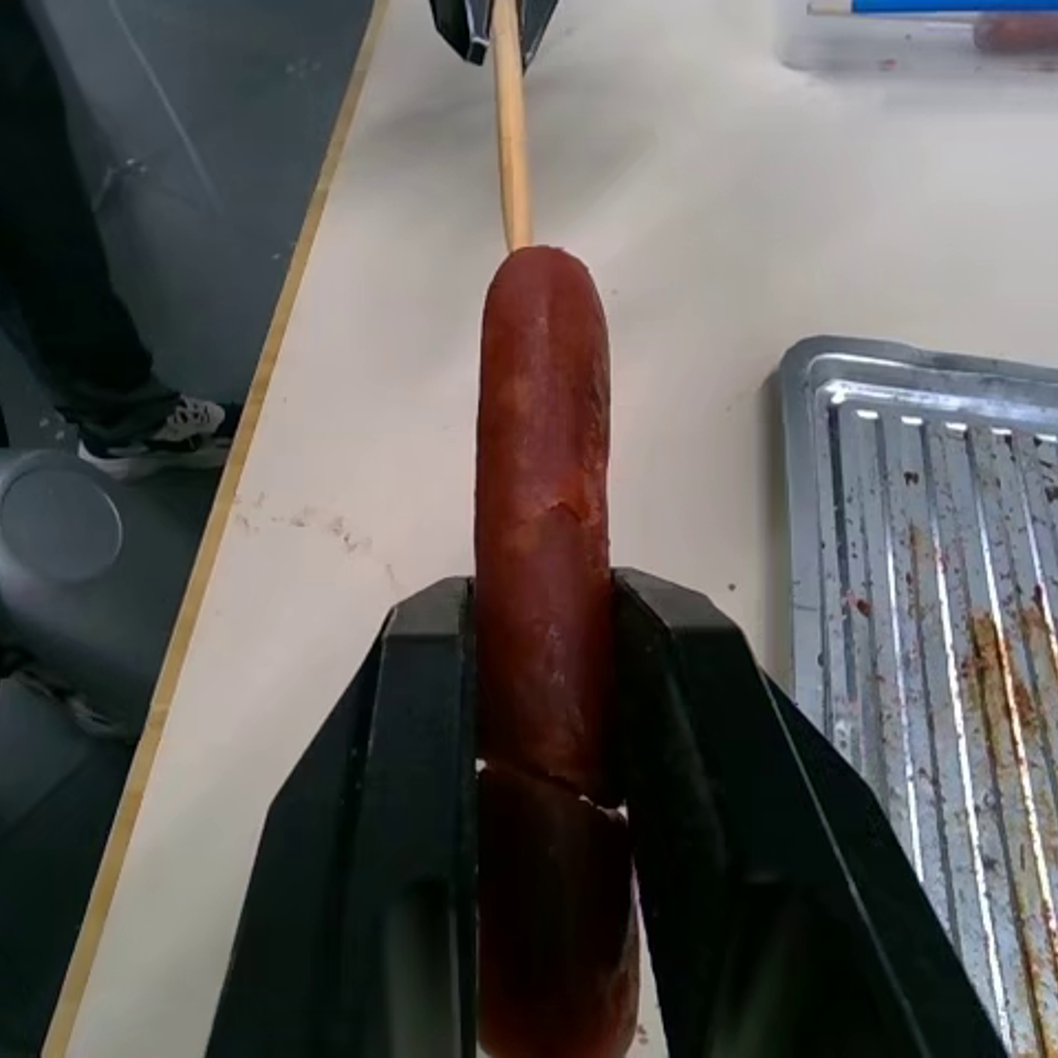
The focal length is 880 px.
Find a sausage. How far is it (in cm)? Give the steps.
Location: (545, 375)
Edge pixels: (475, 527), (605, 525)
Apparent span = √((605 − 475)² + (527 − 525)²) = 130 px
Real span ≈ 1.4 cm
Depth = focal length × real span ÷ apparent span = 880 × 1.4 ÷ 130 = 9.5 cm
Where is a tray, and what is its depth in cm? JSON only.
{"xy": [1006, 523], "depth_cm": 22.7}
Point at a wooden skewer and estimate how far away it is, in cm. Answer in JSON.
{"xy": [516, 219], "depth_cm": 15.2}
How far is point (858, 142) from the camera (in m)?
0.33
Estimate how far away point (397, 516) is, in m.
0.24
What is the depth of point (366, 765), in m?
0.07
